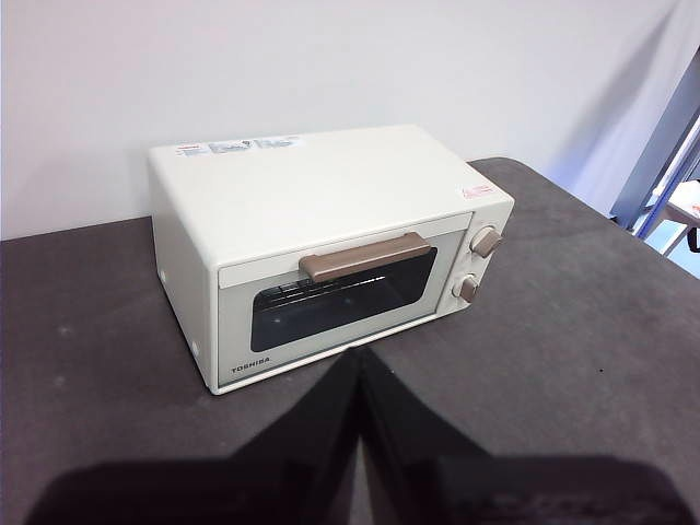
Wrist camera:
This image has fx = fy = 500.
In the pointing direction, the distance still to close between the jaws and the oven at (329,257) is 13 in.
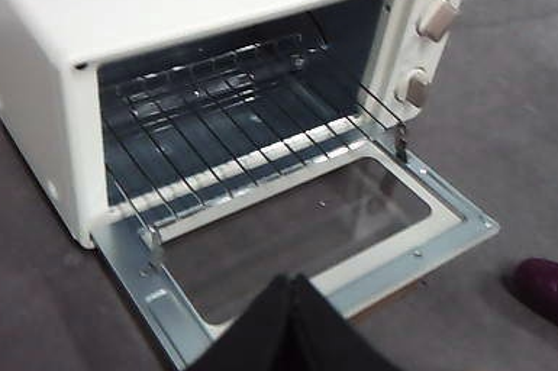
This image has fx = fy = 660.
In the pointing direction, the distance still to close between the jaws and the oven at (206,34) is 13 in.
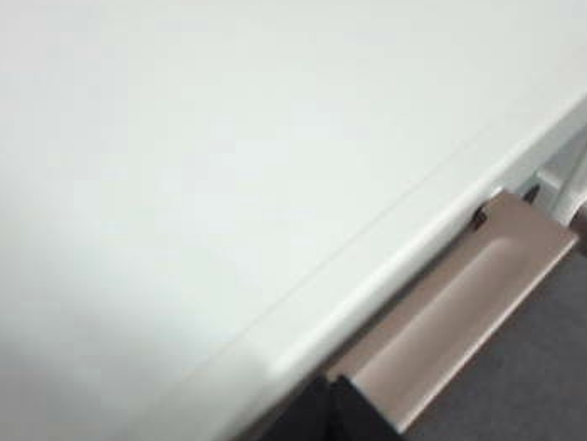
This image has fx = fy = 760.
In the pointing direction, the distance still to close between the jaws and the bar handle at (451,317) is 3 in.
